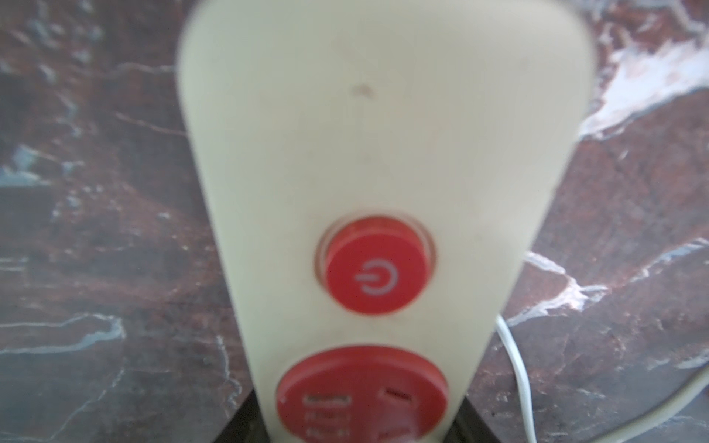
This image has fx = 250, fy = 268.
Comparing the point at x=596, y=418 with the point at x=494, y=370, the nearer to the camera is the point at x=494, y=370.
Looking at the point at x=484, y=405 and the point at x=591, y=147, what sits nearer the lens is the point at x=591, y=147.
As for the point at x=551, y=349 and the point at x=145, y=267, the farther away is the point at x=551, y=349.
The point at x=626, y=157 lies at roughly 0.07 m from the camera.
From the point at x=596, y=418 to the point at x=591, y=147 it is 0.15 m.
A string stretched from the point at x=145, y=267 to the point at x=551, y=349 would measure 0.15 m.
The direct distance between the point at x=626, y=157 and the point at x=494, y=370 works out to 0.09 m.
